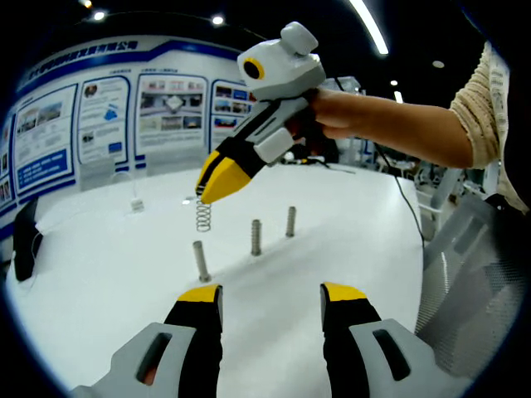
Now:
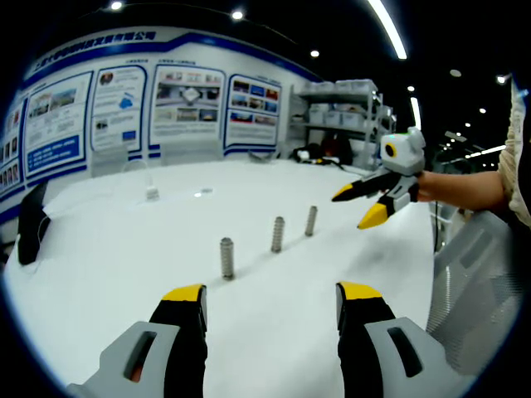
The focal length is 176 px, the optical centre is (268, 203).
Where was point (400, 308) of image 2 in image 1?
[387, 306]
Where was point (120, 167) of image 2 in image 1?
[107, 179]
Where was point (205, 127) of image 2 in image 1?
[189, 134]
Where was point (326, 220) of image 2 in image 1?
[306, 219]
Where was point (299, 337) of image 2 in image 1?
[280, 338]
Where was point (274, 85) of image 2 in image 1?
hidden
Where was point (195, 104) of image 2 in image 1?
[179, 111]
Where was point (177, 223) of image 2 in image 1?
[161, 232]
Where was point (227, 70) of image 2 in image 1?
[209, 76]
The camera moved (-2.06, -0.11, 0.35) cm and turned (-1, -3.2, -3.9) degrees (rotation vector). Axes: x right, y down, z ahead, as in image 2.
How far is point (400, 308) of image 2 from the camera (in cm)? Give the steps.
Match in image 1: (387, 306)
Lens distortion: too large to triangulate
Depth by eye ≈ 14.9 cm
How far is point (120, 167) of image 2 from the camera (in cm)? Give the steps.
Match in image 1: (107, 179)
Lens distortion: too large to triangulate
Depth by eye ≈ 127.2 cm
